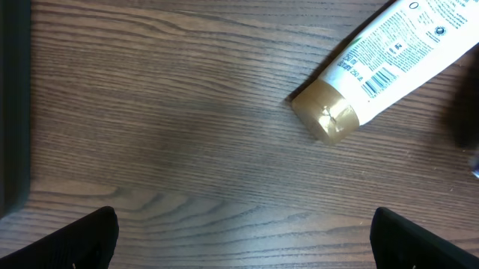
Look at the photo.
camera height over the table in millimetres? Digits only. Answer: 218
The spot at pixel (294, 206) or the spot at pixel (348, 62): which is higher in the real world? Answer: spot at pixel (348, 62)
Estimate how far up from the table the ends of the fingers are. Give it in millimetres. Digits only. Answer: 130
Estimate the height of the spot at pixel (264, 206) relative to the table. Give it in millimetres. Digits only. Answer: 0
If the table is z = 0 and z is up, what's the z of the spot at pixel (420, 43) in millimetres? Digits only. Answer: 38
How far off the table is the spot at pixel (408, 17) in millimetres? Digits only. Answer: 30
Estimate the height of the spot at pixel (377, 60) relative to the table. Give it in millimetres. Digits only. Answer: 39
